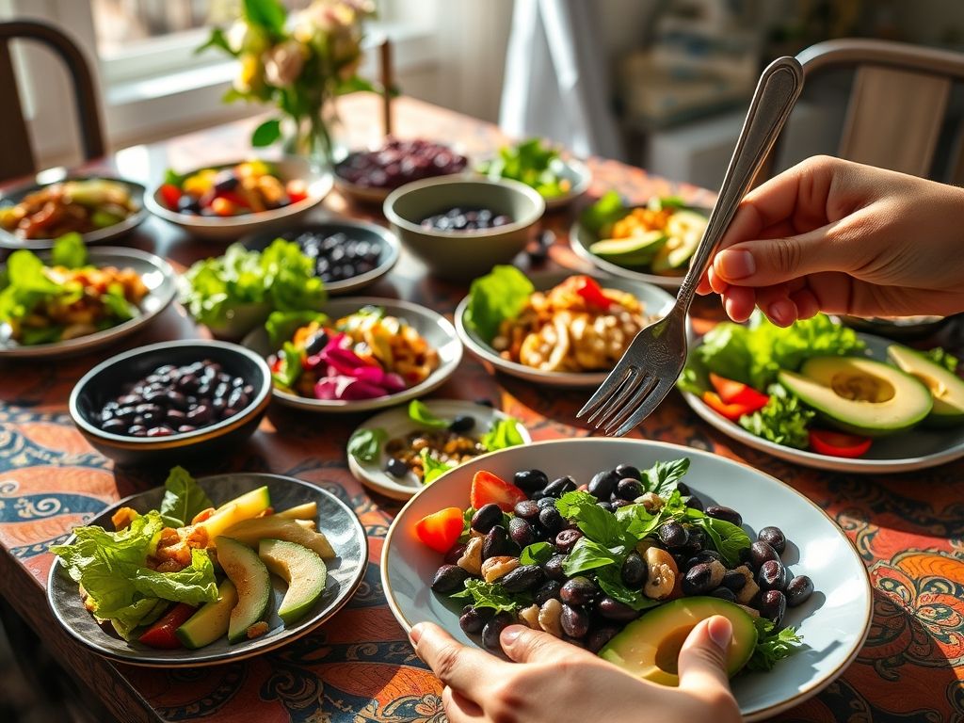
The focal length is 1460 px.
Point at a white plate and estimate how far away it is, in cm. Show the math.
Pixel: (557, 377)
Edges: (476, 356), (673, 297)
Size in the image = √((673 − 476)² + (356 − 297)²) = 206 px
Real size ≈ 17.5 cm
Distance from the camera = focal length × real size ÷ size in the image = 1460 × 17.5 ÷ 206 = 124.0 cm
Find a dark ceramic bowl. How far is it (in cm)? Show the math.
Pixel: (173, 443)
Edges: (72, 414), (270, 388)
Size in the image = √((270 − 72)² + (414 − 388)²) = 200 px
Real size ≈ 15.3 cm
Distance from the camera = focal length × real size ÷ size in the image = 1460 × 15.3 ÷ 200 = 111.7 cm
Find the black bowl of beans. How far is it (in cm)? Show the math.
Pixel: (171, 401)
Edges: (72, 416), (270, 384)
Size in the image = √((270 − 72)² + (416 − 384)²) = 201 px
Real size ≈ 15.5 cm
Distance from the camera = focal length × real size ÷ size in the image = 1460 × 15.5 ÷ 201 = 112.6 cm
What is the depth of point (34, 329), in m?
1.261
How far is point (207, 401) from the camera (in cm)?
112.8
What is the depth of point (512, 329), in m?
1.263
